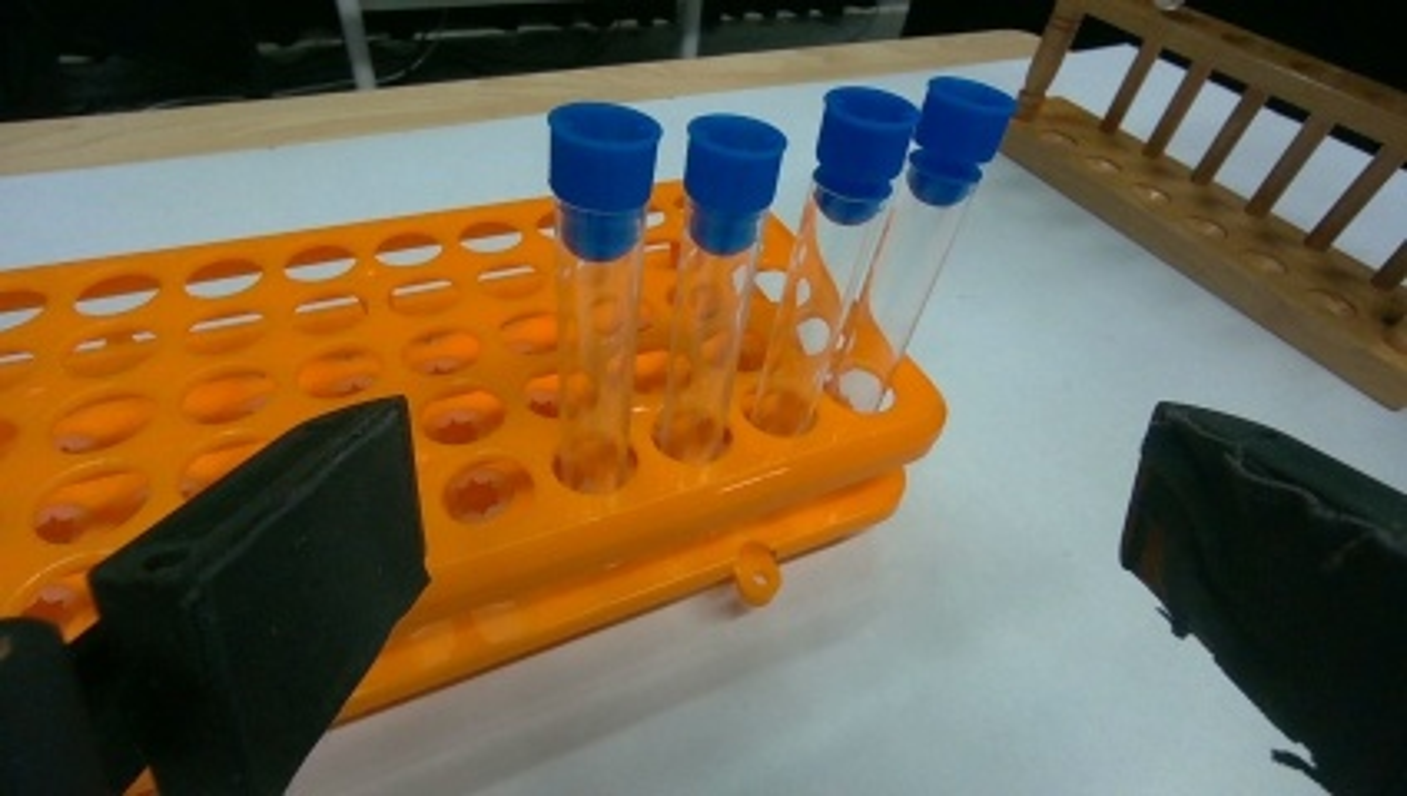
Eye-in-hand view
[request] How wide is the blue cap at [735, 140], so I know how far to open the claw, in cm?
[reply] 1.5 centimetres.
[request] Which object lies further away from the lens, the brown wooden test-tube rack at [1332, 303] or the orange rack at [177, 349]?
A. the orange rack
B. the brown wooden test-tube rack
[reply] B
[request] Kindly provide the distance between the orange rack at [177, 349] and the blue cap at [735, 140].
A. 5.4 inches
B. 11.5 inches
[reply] A
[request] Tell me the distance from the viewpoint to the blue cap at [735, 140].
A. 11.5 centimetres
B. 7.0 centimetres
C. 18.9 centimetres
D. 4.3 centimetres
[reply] A
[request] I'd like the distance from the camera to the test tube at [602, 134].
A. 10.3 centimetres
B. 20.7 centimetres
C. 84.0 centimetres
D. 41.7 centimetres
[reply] A
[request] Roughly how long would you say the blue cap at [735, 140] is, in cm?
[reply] 2.2 centimetres.
